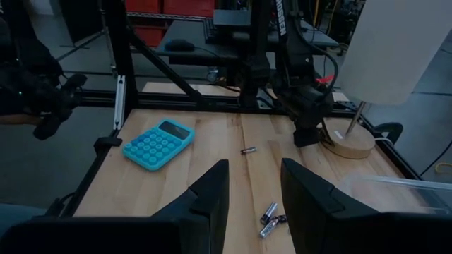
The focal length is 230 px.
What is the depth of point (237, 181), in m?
0.505
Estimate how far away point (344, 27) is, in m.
3.865
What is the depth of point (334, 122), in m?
0.677
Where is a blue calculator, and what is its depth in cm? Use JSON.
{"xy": [151, 150], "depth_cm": 52.6}
